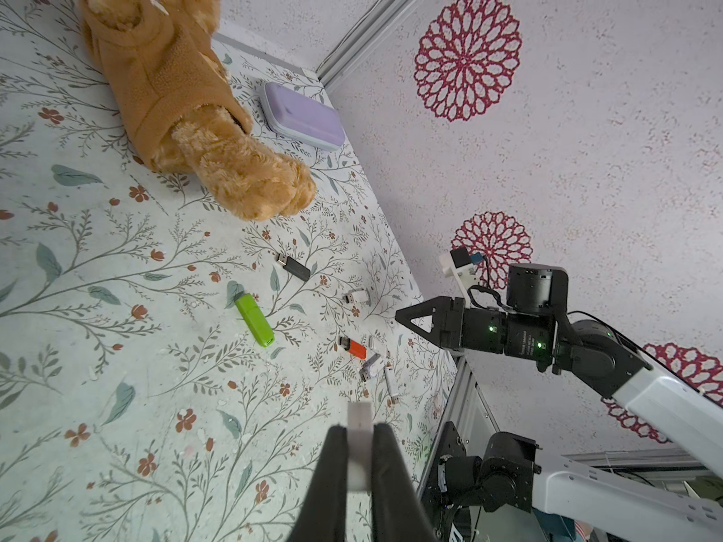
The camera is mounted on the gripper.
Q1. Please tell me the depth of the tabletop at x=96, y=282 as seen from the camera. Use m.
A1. 0.252

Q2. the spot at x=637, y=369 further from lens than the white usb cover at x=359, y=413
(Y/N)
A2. Y.

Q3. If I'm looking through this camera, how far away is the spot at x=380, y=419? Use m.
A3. 0.455

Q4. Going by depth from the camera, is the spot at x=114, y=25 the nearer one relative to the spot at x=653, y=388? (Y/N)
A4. Y.

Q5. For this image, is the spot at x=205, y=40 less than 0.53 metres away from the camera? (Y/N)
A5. Y.

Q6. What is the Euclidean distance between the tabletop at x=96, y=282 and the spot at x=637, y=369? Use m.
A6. 0.547

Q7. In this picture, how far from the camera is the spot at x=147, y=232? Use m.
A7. 0.297

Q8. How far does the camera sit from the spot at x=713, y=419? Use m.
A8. 0.316

